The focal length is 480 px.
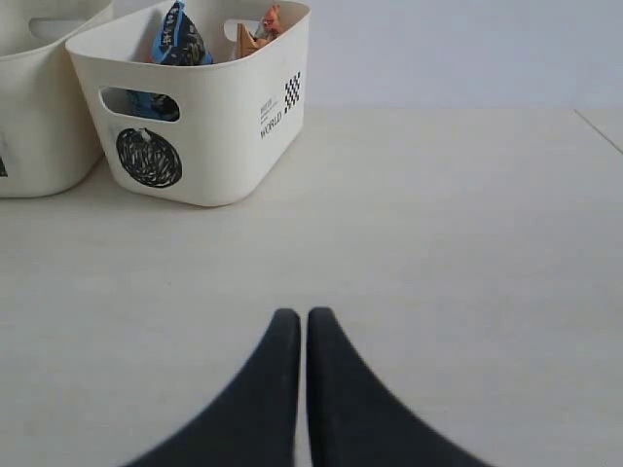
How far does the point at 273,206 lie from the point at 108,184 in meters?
0.179

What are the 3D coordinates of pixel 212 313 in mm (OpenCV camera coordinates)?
(-72, 75, 357)

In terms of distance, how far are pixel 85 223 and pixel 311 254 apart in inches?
8.49

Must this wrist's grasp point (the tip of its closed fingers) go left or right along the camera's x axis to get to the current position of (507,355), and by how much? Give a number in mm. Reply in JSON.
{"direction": "right", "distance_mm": 134}

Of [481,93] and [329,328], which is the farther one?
[481,93]

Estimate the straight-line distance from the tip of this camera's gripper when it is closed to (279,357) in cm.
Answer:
3.1

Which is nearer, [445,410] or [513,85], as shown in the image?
[445,410]

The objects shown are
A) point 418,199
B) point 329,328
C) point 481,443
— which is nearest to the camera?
point 329,328

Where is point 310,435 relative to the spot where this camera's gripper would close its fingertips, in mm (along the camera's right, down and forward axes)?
(1, 15, -19)

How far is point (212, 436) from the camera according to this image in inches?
2.57

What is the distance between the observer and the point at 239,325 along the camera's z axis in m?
0.348

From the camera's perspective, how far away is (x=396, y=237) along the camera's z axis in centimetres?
43.0

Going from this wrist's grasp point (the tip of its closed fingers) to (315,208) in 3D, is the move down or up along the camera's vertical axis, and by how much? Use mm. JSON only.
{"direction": "up", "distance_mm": 36}

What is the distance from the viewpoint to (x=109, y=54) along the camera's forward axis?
47.6 cm

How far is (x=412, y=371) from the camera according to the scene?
12.44 inches

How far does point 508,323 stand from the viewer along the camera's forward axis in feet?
1.144

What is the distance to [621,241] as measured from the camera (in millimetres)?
424

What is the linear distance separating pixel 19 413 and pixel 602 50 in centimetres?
70.7

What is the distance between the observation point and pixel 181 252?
1.362 ft

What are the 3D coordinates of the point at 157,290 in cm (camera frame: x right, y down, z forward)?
(-12.0, 6.1, 37.8)

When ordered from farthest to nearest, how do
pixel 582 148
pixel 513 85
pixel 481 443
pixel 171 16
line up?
pixel 513 85, pixel 582 148, pixel 171 16, pixel 481 443

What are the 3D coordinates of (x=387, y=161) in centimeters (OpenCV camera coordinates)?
(8.8, -5.8, 54.3)

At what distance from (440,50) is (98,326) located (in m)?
0.508

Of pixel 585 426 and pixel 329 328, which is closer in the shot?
pixel 329 328

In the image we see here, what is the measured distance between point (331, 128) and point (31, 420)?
44.3 centimetres

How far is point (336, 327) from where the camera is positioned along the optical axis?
10.3cm

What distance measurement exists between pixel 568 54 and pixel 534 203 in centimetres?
26.0
